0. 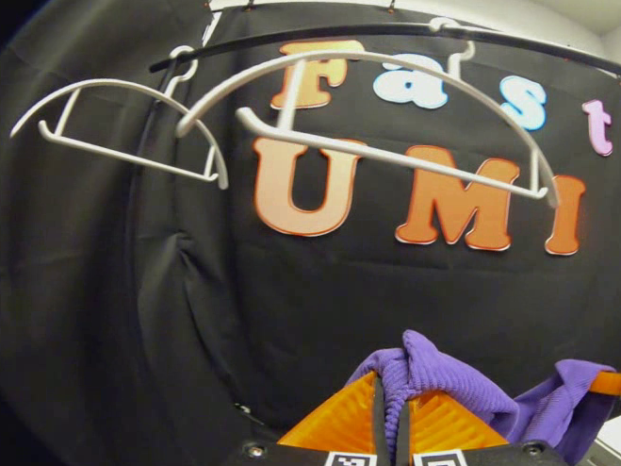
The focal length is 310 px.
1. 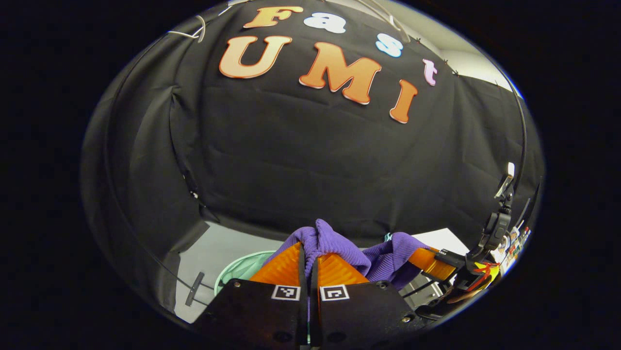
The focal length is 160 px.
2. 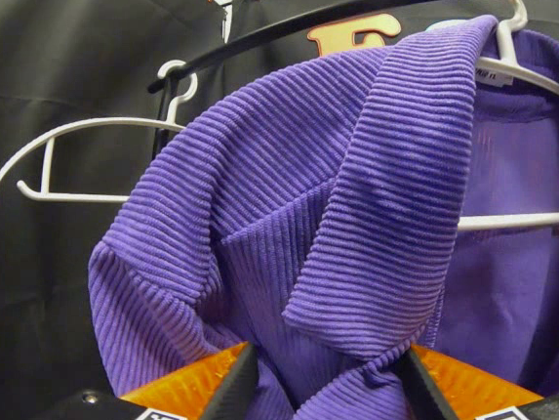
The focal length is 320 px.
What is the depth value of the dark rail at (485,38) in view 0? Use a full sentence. Seen from the camera, the dark rail at (485,38) in view 0 lies at a depth of 19.8 cm.
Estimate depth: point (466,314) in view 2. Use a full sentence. The camera's distance to point (466,314) in view 2 comes out to 14.0 cm.
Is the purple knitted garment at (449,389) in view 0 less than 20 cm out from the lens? Yep
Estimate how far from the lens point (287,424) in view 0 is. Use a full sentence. Point (287,424) in view 0 has a depth from the camera of 83.9 cm.
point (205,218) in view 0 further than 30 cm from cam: Yep
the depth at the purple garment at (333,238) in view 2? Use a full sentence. The purple garment at (333,238) in view 2 is at a depth of 10.1 cm.
